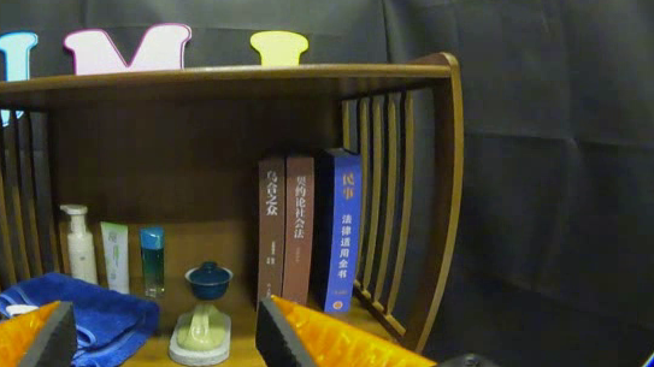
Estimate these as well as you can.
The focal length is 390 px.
Operator: which one closer to camera, point (41, 235) or point (11, 61)?
Robot: point (41, 235)
Operator: Compare the depth of point (499, 173) and point (434, 295); which is closer to the camera?
Robot: point (434, 295)
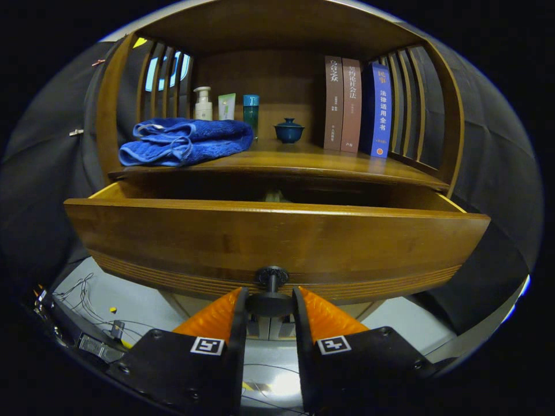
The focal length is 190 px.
Operator: which one closer to camera, point (383, 151) or point (353, 326)?
Robot: point (353, 326)
